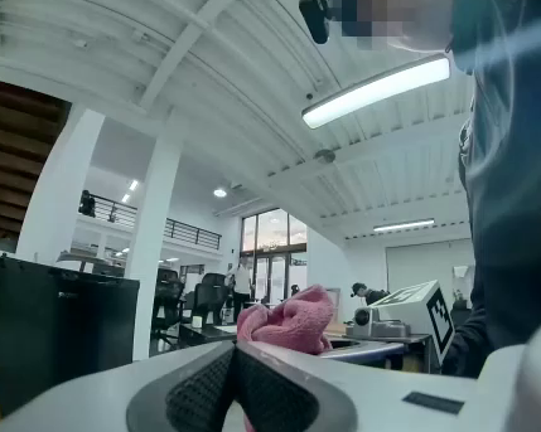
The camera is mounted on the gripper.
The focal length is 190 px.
Between the fridge at 63,326 and the spot at 115,324, what's closest to the camera?
Answer: The fridge at 63,326
what is distance between the spot at 349,217 and the fridge at 63,326
Answer: Around 4.47m
Could you estimate how far the spot at 215,100 is from the camera?
Answer: Around 1.75m
What's nearer the camera in this picture, the spot at 157,228 or the spot at 202,294?
Answer: The spot at 157,228
Tell me the distance between the camera and the spot at 175,339.
Answer: Around 2.28m
Work out how far the spot at 349,217 is from the camera's viewpoint.
Answer: Around 4.11m
Check whether the distance from the camera to the spot at 380,117 exceeds 3m.
Answer: No
